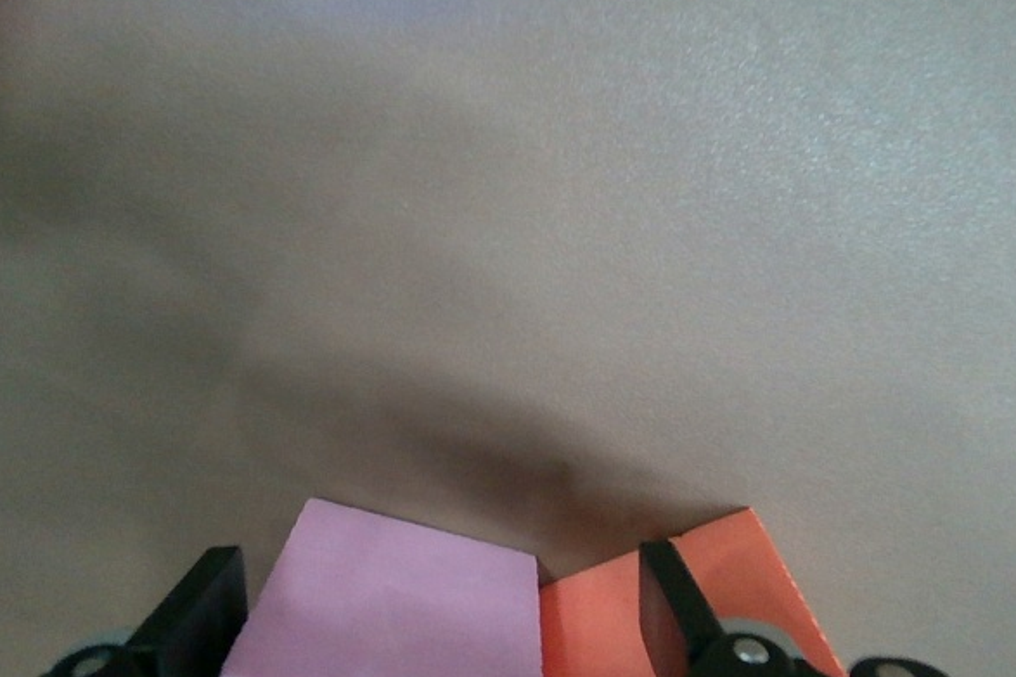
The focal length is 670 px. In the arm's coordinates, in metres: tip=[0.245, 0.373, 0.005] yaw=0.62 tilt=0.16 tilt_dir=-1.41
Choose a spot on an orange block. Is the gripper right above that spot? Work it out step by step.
Orange block: at (598, 670)
Spot straight below the gripper: (444, 553)
Error right in the picture ≈ 0.036 m
Error up in the picture ≈ -0.017 m
Picture right, in the arm's axes = (cos(yaw), sin(yaw)) = (cos(0.62), sin(0.62)) = (0.814, 0.581)
Picture up, in the arm's axes = (-sin(yaw), cos(yaw)) = (-0.581, 0.814)
Move = error right × picture right + error up × picture up = 0.036 × (0.814, 0.581) + (-0.017) × (-0.581, 0.814) = (0.039, 0.007) m
Target = tip + move = (0.245, 0.373) + (0.039, 0.007) = (0.284, 0.380) m
Distance to move = √(0.039² + 0.007²) = 0.040 m
Lined up (within 0.02 m)? 0.040 ≥ 0.02, so no
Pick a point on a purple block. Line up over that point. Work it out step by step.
Purple block: at (386, 618)
Spot straight below the gripper: (444, 553)
Error right in the picture ≈ -0.009 m
Error up in the picture ≈ 0.001 m
Picture right, in the arm's axes = (cos(yaw), sin(yaw)) = (cos(0.62), sin(0.62)) = (0.814, 0.581)
Picture up, in the arm's axes = (-sin(yaw), cos(yaw)) = (-0.581, 0.814)
Move = error right × picture right + error up × picture up = -0.009 × (0.814, 0.581) + 0.001 × (-0.581, 0.814) = (-0.008, -0.004) m
Target = tip + move = (0.245, 0.373) + (-0.008, -0.004) = (0.237, 0.369) m
Distance to move = √((-0.008)² + (-0.004)²) = 0.009 m
Already lined up (within 0.02 m)? 0.009 < 0.02, so yes
